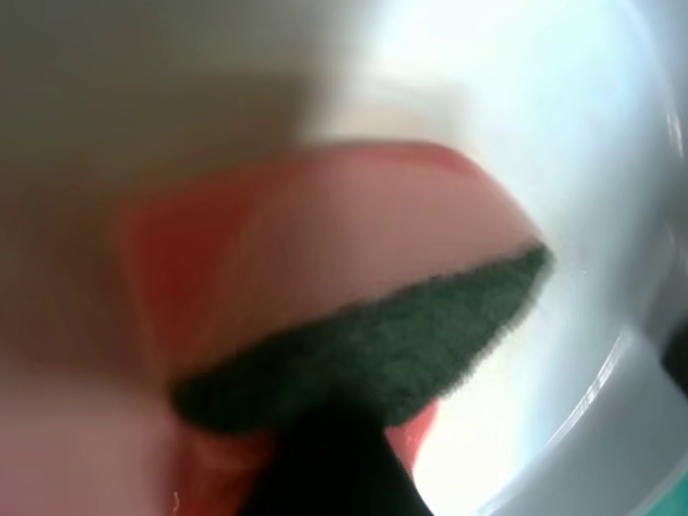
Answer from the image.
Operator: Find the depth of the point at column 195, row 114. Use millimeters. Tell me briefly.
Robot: The camera is 69 mm from the point at column 195, row 114.
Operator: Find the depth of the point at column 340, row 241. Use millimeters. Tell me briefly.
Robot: The camera is 82 mm from the point at column 340, row 241.
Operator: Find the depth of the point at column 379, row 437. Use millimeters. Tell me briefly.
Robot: The camera is 80 mm from the point at column 379, row 437.
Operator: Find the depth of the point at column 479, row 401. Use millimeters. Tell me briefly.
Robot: The camera is 115 mm from the point at column 479, row 401.
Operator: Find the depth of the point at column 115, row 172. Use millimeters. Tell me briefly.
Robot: The camera is 70 mm from the point at column 115, row 172.
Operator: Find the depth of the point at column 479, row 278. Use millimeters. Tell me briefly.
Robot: The camera is 93 mm from the point at column 479, row 278.
